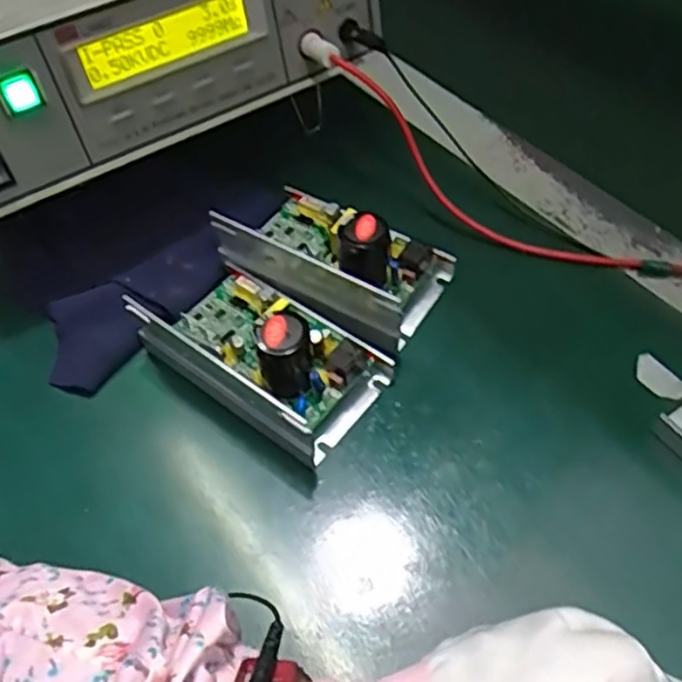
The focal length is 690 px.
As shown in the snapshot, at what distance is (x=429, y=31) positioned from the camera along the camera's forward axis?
1.32 meters

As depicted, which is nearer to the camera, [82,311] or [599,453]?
[599,453]

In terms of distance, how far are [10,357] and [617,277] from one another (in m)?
0.39

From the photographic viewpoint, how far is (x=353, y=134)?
49.1cm

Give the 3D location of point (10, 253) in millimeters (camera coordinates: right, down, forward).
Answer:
(-223, -59, 467)

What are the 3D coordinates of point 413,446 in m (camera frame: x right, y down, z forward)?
(0.039, 0.056, 0.368)

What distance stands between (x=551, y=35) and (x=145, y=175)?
111.2 cm

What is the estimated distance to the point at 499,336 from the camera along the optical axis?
1.353ft

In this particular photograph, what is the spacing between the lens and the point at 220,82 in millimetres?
416

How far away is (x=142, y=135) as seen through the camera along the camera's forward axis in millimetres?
407

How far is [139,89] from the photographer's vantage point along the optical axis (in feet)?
1.29

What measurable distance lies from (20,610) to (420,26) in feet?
4.29

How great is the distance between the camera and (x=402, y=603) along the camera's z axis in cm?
32.6

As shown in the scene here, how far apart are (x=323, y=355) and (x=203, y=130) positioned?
0.17 metres

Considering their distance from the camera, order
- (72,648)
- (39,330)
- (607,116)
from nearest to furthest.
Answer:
(72,648) < (39,330) < (607,116)

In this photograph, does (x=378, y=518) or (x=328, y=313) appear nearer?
(x=378, y=518)

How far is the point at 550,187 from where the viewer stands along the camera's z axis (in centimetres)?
48.1

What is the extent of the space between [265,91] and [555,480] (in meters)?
0.29

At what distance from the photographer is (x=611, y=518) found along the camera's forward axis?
1.131ft

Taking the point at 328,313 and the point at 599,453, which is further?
the point at 328,313

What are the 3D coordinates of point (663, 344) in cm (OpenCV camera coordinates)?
(18.5, 0.2, 39.7)

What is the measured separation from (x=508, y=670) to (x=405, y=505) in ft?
0.45

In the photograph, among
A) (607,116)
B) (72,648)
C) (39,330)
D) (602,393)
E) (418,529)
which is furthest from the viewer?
(607,116)
